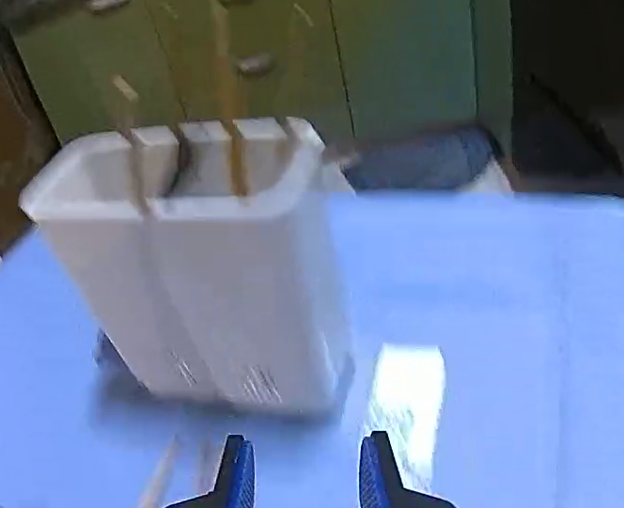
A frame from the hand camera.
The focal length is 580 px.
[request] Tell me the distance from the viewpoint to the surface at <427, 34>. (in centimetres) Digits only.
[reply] 160.4
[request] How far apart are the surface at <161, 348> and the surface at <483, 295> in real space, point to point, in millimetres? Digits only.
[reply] 213
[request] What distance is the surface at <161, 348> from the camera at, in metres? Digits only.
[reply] 0.324
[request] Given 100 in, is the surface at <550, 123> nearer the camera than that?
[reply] yes
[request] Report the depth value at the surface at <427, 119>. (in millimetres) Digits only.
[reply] 1807
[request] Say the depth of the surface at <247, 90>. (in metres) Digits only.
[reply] 1.663
